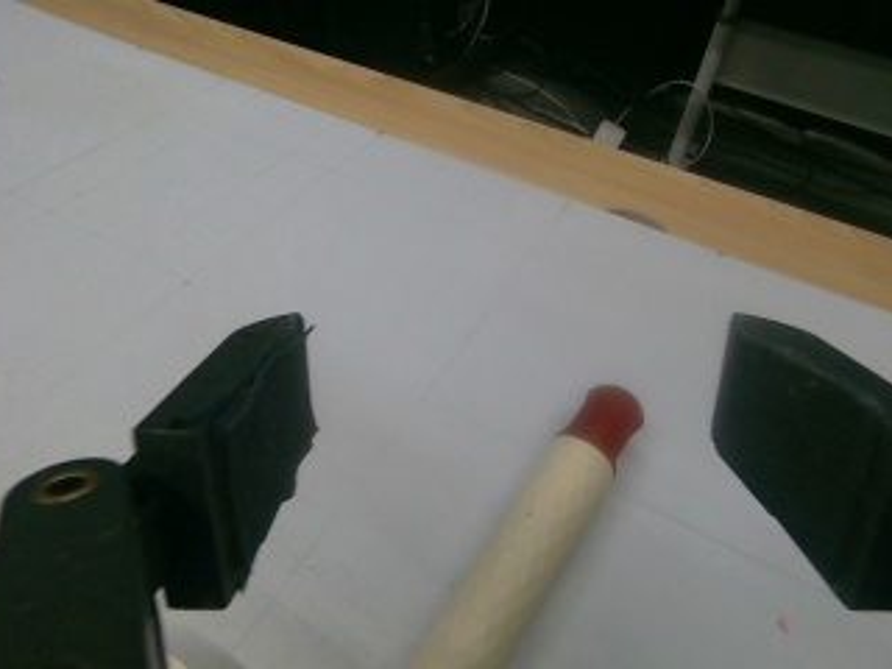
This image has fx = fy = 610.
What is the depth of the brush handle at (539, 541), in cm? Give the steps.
Actual size ≈ 2.2 cm
Edge pixels: (504, 519), (568, 560)
Apparent size = √((568 - 504)² + (560 - 519)²) = 76 px
Distance = focal length × actual size / apparent size = 610 × 2.2 / 76 = 17.7 cm
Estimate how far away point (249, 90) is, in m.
0.38
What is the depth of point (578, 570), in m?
0.19
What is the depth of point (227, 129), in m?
0.35
